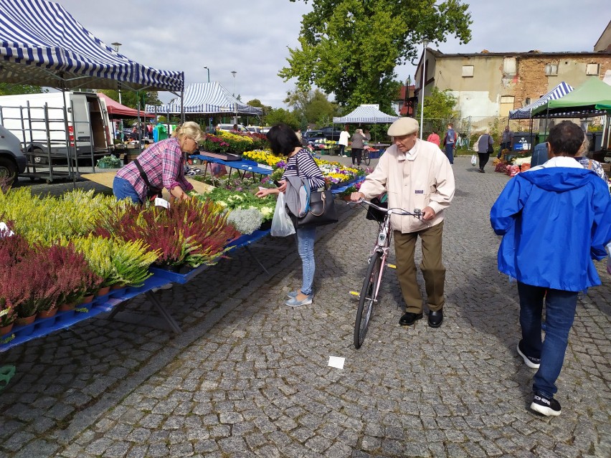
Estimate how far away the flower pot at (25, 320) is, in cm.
250.2
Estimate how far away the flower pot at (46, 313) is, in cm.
261.7
